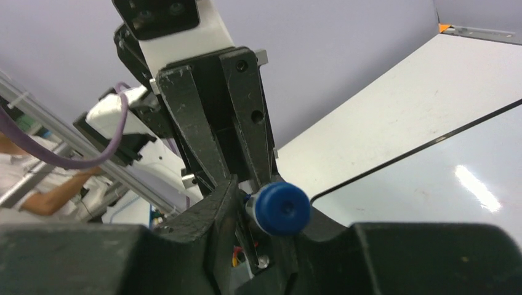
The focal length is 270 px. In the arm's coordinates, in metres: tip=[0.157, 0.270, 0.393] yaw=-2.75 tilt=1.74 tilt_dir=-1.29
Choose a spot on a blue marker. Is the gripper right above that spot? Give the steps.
Blue marker: pixel (289, 198)
Where the gripper would land: below the picture
Error right in the picture ~ 0.036 m
Error up in the picture ~ -0.056 m (measured in the arm's xy plane; from this camera angle, the point appears above the landing spot)
Picture right, in the arm's axes = (cos(yaw), sin(yaw)) = (cos(-2.75), sin(-2.75)) = (-0.924, -0.382)
Picture up, in the arm's axes = (-sin(yaw), cos(yaw)) = (0.382, -0.924)
Move = error right * picture right + error up * picture up = 0.036 * (-0.924, -0.382) + (-0.056) * (0.382, -0.924) = (-0.055, 0.038) m
Target = tip + move = (0.157, 0.270) + (-0.055, 0.038) = (0.102, 0.308) m
Length of the move = sqrt((-0.055)**2 + 0.038**2) = 0.067 m
Lined up (within 0.02 m)? 0.067 >= 0.02, so no
